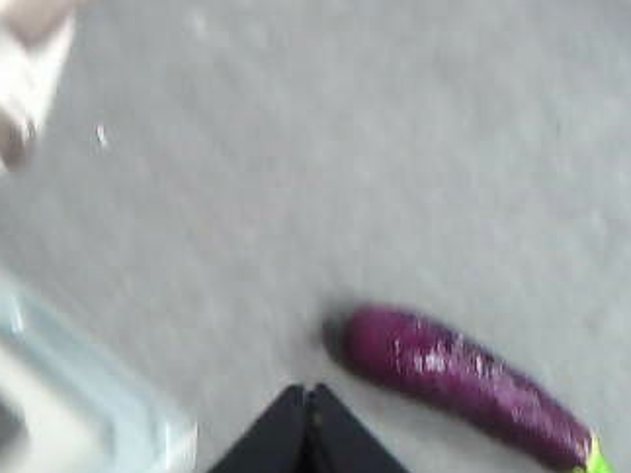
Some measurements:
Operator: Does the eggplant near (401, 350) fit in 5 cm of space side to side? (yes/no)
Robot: Yes.
